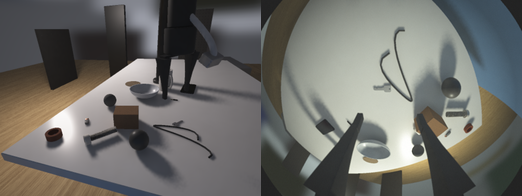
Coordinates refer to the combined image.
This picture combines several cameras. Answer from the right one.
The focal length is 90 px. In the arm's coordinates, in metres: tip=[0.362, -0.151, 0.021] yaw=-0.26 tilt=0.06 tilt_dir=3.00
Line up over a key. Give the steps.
Key: at (384, 88)
Where the gripper would land: (392, 88)
Gap right in the image: about -0.023 m
Gap up in the image: about 0.000 m
Image right, in the arm's axes = (cos(yaw), sin(yaw)) = (cos(-0.26), sin(-0.26)) = (0.966, -0.257)
Image up, in the arm's axes = (-sin(yaw), cos(yaw)) = (0.257, 0.966)
Move = gap right * image right + gap up * image up = -0.023 * (0.966, -0.257) + 0.000 * (0.257, 0.966) = (-0.022, 0.006) m
Goal = tip + move = (0.362, -0.151) + (-0.022, 0.006) = (0.340, -0.145) m
Length of the move = sqrt((-0.022)^2 + 0.006^2) = 0.023 m
Lined up already (within 0.02 m)? 0.023 >= 0.02, so no
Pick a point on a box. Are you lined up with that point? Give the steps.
Box: at (432, 122)
Where the gripper would land: (392, 88)
Gap right in the image: about 0.112 m
Gap up in the image: about -0.066 m
Image right, in the arm's axes = (cos(yaw), sin(yaw)) = (cos(-0.26), sin(-0.26)) = (0.966, -0.257)
Image up, in the arm's axes = (-sin(yaw), cos(yaw)) = (0.257, 0.966)
Move = gap right * image right + gap up * image up = 0.112 * (0.966, -0.257) + (-0.066) * (0.257, 0.966) = (0.091, -0.093) m
Goal = tip + move = (0.362, -0.151) + (0.091, -0.093) = (0.453, -0.244) m
Length of the move = sqrt(0.091^2 + (-0.093)^2) = 0.130 m
Lined up (within 0.02 m)? 0.130 >= 0.02, so no
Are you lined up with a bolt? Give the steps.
Bolt: at (458, 114)
Where the gripper would land: (392, 88)
Gap right in the image: about 0.226 m
Gap up in the image: about -0.068 m
Image right, in the arm's axes = (cos(yaw), sin(yaw)) = (cos(-0.26), sin(-0.26)) = (0.966, -0.257)
Image up, in the arm's axes = (-sin(yaw), cos(yaw)) = (0.257, 0.966)
Move = gap right * image right + gap up * image up = 0.226 * (0.966, -0.257) + (-0.068) * (0.257, 0.966) = (0.201, -0.124) m
Goal = tip + move = (0.362, -0.151) + (0.201, -0.124) = (0.563, -0.275) m
Length of the move = sqrt(0.201^2 + (-0.124)^2) = 0.236 m
Lined up (within 0.02 m)? 0.236 >= 0.02, so no
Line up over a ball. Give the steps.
Ball: at (451, 88)
Where the gripper would land: (392, 88)
Gap right in the image: about 0.139 m
Gap up in the image: about 0.031 m
Image right, in the arm's axes = (cos(yaw), sin(yaw)) = (cos(-0.26), sin(-0.26)) = (0.966, -0.257)
Image up, in the arm's axes = (-sin(yaw), cos(yaw)) = (0.257, 0.966)
Move = gap right * image right + gap up * image up = 0.139 * (0.966, -0.257) + 0.031 * (0.257, 0.966) = (0.142, -0.006) m
Goal = tip + move = (0.362, -0.151) + (0.142, -0.006) = (0.504, -0.157) m
Length of the move = sqrt(0.142^2 + (-0.006)^2) = 0.142 m
Lined up already (within 0.02 m)? 0.142 >= 0.02, so no
